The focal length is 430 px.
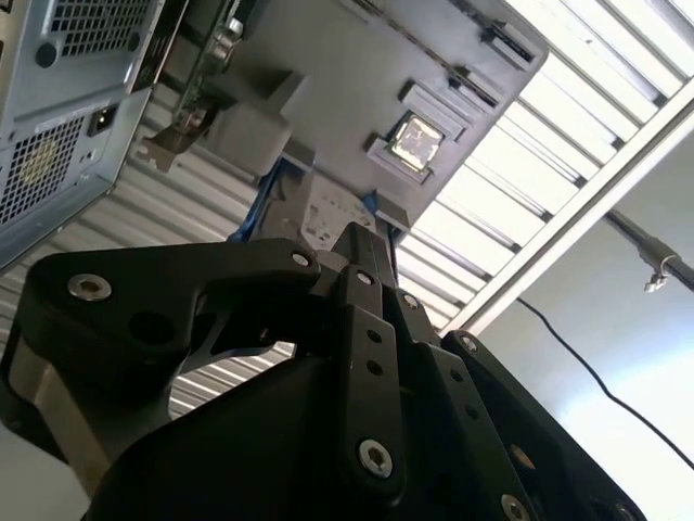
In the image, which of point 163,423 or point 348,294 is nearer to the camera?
point 163,423

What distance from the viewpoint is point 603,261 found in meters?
0.613

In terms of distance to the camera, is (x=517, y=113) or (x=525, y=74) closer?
(x=525, y=74)

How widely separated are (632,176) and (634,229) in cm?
24.1

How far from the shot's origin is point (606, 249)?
60.2 centimetres

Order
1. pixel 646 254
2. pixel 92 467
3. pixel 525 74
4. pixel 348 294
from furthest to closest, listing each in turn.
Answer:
pixel 646 254, pixel 525 74, pixel 348 294, pixel 92 467

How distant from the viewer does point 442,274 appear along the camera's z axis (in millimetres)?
419

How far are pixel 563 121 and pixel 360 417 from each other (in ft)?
1.150

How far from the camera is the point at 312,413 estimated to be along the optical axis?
0.246 ft

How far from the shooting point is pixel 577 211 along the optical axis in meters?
0.381

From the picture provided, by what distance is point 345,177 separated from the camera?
358 mm

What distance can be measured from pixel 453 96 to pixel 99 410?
31.9 centimetres

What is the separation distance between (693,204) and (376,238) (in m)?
0.753

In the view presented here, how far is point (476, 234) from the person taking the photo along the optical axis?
396 mm

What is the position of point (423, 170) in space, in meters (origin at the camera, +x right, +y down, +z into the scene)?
(0.062, -0.072, 0.345)

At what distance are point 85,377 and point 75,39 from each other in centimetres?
19.1

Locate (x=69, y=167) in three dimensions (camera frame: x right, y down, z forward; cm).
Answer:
(-19.3, -6.4, 29.7)

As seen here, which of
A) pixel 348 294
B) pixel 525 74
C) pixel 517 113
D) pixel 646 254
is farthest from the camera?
pixel 646 254

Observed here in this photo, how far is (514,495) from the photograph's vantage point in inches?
2.57

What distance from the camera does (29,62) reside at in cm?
17.2

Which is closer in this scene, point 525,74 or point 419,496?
point 419,496

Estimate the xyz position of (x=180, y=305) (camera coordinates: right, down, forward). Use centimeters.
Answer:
(-3.0, 0.8, 7.7)
